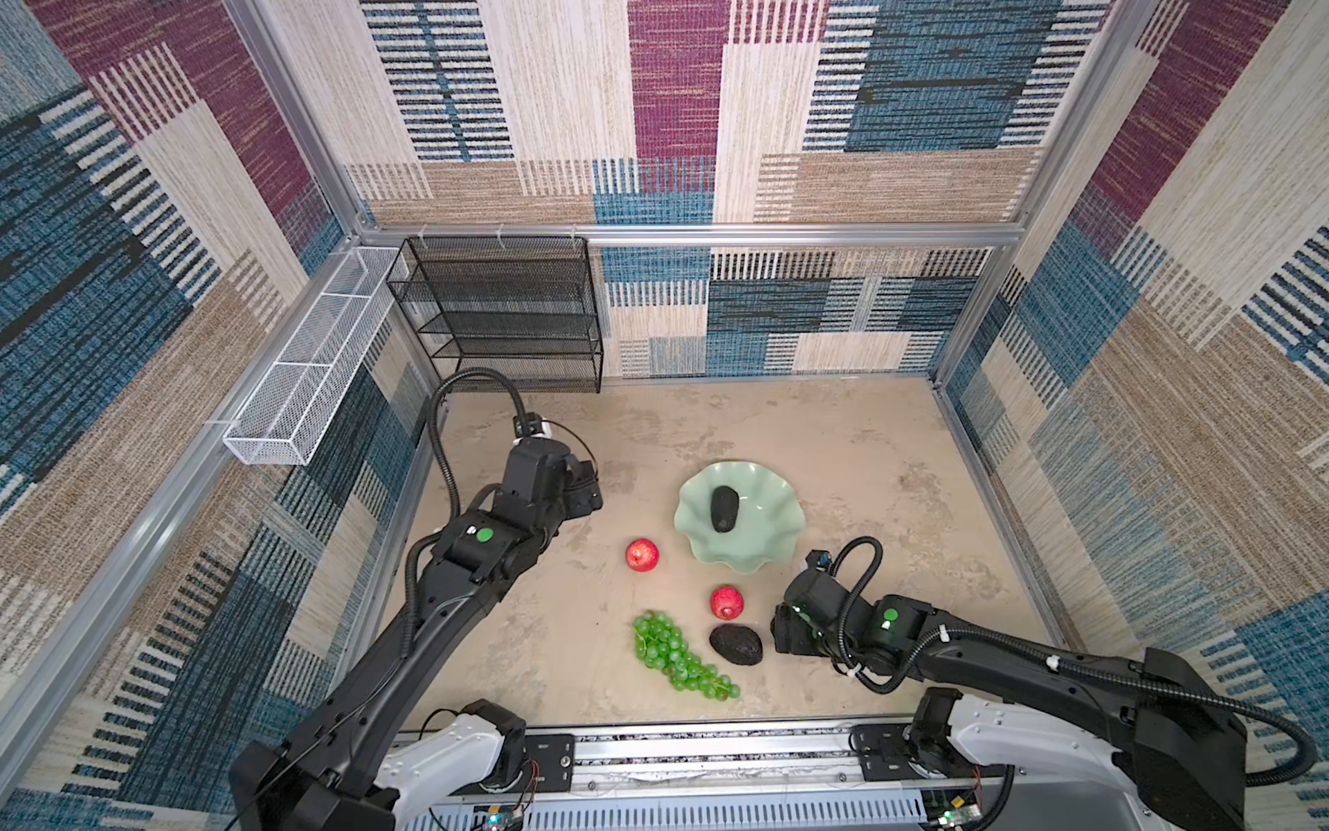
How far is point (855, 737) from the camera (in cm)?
76.4
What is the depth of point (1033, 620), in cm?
88.5
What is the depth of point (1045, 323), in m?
0.927
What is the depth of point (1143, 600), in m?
0.748
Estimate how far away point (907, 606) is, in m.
0.600
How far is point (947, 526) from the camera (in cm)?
98.3
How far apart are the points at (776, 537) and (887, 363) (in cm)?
56.5
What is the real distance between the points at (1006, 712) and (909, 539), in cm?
40.2
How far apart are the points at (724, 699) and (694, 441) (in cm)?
50.4
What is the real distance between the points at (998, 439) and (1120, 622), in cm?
39.5
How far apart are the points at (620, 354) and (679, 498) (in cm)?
41.4
